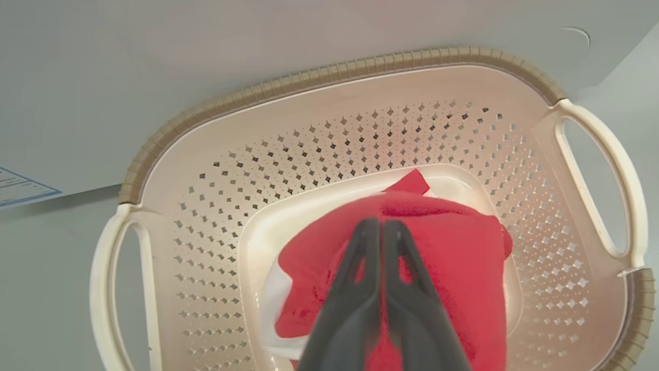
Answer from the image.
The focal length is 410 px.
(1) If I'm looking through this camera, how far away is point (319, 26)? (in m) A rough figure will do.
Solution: Roughly 0.23 m from the viewpoint.
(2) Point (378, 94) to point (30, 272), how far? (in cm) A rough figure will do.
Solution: Approximately 34 cm.
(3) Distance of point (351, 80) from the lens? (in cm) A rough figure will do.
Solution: Estimated at 26 cm.
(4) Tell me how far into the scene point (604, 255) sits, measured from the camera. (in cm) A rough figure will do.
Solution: Roughly 22 cm from the viewpoint.
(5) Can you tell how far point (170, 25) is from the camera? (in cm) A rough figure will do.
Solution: It's 21 cm away.
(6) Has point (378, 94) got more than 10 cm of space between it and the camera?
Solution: Yes.
